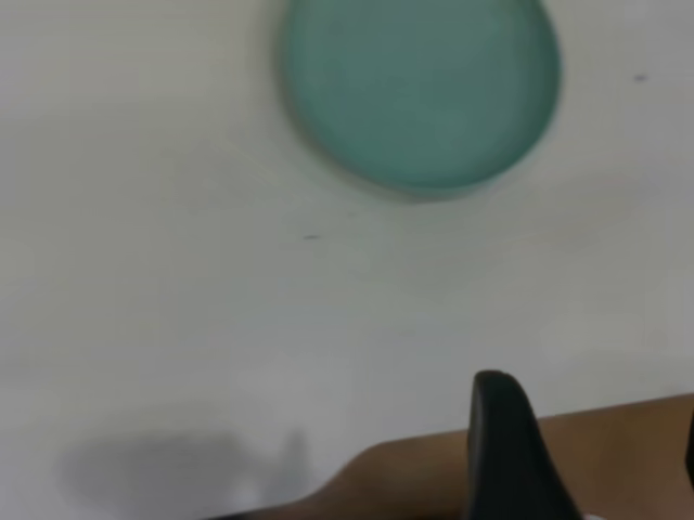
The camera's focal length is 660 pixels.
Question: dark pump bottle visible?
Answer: No.

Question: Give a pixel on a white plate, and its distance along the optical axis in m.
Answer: I can't answer that: there isn't a white plate in the photo.

